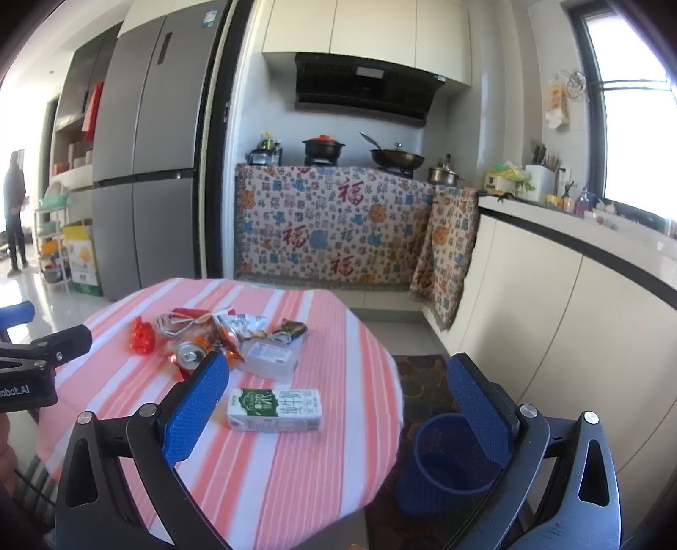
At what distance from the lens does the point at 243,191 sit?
3.586 ft

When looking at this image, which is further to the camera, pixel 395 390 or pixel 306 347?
pixel 306 347

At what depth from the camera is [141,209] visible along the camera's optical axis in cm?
103.5

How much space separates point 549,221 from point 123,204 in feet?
5.880

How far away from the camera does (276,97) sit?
1.366 metres

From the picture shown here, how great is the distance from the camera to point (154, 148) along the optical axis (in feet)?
3.087

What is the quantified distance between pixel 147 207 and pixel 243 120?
660mm

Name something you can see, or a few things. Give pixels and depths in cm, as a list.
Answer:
- table (296, 487): 21.1 cm
- milk carton (274, 409): 27.1 cm

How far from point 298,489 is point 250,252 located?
3.686 feet

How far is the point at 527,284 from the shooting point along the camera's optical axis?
2.000ft

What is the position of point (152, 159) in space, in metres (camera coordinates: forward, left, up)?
(0.959, 0.919, 0.606)

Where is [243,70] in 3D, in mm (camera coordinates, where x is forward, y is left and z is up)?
(877, 441, 998)

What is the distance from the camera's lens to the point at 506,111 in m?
1.029

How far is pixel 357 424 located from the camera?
0.304 meters

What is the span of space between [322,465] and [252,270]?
3.635ft

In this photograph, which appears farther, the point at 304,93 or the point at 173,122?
the point at 304,93

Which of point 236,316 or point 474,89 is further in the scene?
point 474,89

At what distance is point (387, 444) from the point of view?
276 millimetres
